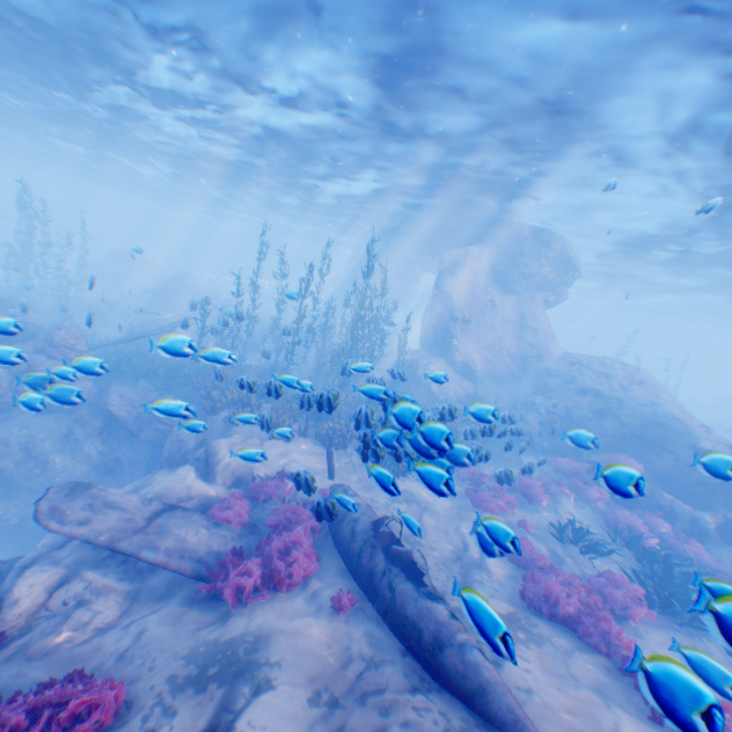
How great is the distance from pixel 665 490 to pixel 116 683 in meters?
17.5

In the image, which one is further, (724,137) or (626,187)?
(626,187)

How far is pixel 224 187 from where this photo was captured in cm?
3325

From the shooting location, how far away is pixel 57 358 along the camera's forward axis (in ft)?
48.7

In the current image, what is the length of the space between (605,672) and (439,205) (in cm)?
2372

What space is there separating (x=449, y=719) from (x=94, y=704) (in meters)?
4.12

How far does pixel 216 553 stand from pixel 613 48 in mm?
14285

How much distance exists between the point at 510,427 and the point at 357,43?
11889 millimetres

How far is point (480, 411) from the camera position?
7112 millimetres

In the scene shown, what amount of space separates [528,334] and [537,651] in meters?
20.0

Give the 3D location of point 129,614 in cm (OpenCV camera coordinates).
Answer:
(-414, 434, 651)

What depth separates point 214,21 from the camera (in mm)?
10887

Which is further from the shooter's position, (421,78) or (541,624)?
(421,78)

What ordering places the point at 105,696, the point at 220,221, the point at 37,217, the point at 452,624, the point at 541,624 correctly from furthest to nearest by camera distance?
1. the point at 220,221
2. the point at 37,217
3. the point at 541,624
4. the point at 452,624
5. the point at 105,696

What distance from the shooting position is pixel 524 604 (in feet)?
26.2

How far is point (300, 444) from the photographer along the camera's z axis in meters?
13.4

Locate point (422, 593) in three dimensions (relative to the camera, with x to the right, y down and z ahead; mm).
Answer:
(963, 3899, 6374)

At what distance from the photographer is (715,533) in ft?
42.4

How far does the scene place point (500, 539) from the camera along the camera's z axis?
15.4 feet

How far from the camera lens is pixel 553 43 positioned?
8.87 metres

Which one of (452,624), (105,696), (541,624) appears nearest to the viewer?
(105,696)

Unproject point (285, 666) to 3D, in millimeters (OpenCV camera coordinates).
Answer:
(-1110, 4146, 5144)

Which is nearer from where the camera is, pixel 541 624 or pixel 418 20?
pixel 541 624
